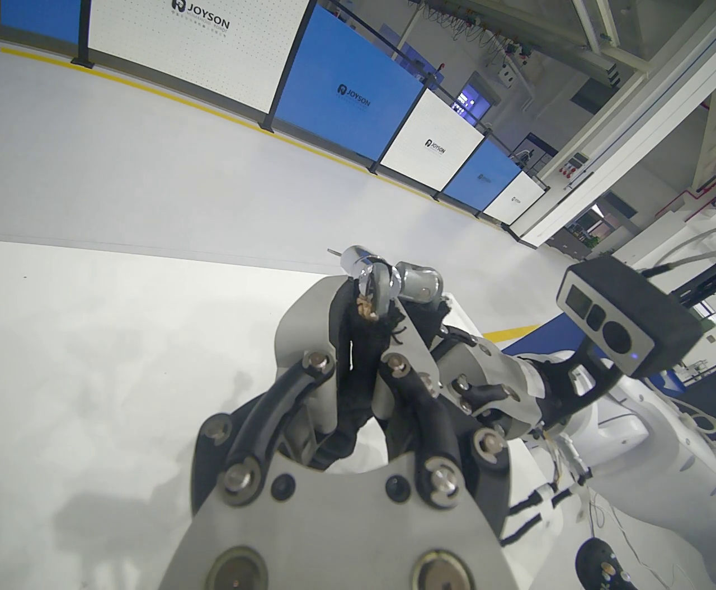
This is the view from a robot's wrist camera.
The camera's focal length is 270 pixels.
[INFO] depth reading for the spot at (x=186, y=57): 2.0 m
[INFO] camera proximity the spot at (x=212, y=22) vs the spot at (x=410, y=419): the spot at (x=410, y=419)
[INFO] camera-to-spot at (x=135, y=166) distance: 1.5 m
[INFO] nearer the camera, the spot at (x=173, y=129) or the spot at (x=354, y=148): the spot at (x=173, y=129)
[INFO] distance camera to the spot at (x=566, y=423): 0.2 m
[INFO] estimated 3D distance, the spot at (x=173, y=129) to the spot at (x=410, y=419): 2.5 m
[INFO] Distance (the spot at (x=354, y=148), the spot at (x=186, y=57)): 1.8 m
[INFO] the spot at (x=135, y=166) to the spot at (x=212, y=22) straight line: 1.4 m
